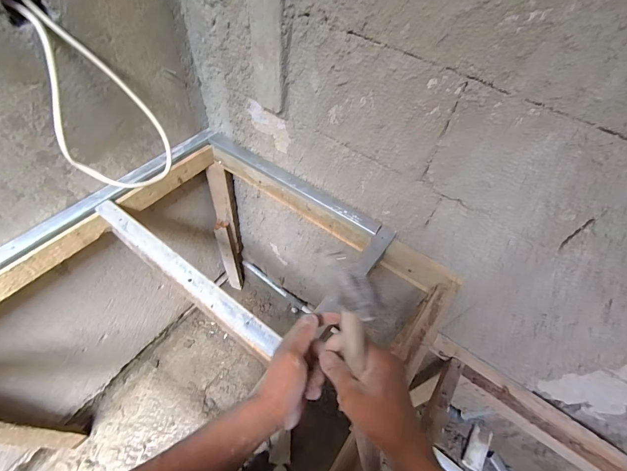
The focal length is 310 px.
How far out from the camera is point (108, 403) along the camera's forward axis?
4.128 ft

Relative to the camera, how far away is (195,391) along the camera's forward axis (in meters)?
1.299

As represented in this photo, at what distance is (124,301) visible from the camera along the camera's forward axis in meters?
0.989

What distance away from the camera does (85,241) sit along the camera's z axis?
2.306ft

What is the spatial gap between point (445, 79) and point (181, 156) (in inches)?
25.07

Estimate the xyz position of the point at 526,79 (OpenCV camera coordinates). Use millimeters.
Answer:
(270, -198, 397)

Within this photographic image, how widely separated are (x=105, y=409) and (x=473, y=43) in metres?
1.629

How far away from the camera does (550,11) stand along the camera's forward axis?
34.5cm

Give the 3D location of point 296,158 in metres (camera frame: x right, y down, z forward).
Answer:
(-0.043, -0.189, 0.759)

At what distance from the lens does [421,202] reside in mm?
619

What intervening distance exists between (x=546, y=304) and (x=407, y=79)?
48.2cm

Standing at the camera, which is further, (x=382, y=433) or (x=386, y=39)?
(x=386, y=39)

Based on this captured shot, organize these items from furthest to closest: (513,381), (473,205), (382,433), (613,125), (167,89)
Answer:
1. (513,381)
2. (167,89)
3. (473,205)
4. (613,125)
5. (382,433)

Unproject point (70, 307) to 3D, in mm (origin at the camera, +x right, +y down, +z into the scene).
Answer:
(-641, 189, 828)

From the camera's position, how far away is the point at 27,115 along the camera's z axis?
0.533m

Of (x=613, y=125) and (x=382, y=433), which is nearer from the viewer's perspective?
(x=382, y=433)

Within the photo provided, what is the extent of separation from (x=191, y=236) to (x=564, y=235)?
101.2 centimetres

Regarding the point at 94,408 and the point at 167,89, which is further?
the point at 94,408

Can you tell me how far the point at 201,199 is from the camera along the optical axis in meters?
1.022

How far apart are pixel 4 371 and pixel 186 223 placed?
560 millimetres

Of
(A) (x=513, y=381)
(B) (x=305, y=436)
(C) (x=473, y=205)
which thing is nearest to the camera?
(C) (x=473, y=205)

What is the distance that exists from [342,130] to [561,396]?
79.5cm

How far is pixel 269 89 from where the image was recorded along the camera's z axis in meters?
0.626
